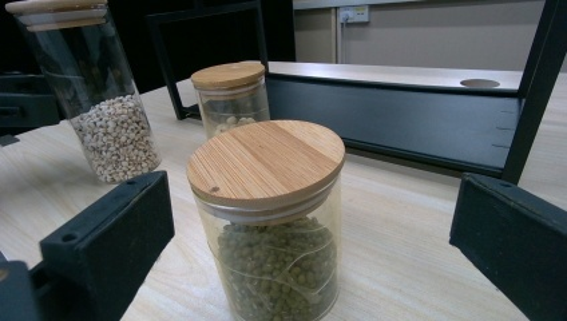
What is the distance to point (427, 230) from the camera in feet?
0.669

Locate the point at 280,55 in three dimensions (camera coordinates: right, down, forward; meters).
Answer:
(-0.019, -0.700, 1.937)

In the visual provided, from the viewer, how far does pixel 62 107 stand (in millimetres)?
272

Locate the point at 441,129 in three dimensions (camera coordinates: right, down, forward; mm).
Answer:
(181, -36, 329)

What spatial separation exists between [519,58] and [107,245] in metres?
2.026

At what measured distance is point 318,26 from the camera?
2022mm

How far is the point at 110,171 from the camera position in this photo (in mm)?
300

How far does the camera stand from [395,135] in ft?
1.063

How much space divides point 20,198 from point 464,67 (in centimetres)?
199.6

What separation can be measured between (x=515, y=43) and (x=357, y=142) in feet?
5.791

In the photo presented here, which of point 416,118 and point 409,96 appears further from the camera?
point 409,96

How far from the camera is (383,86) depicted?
46.7cm

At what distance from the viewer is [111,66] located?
0.877 ft

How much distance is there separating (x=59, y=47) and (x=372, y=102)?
0.364 metres

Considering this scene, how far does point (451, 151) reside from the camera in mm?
284

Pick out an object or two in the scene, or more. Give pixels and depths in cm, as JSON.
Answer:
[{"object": "short jar", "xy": [272, 228], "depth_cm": 11.8}, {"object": "tall jar", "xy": [100, 100], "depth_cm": 26.9}]

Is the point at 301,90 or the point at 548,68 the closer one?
the point at 548,68

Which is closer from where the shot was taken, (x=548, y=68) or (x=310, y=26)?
(x=548, y=68)
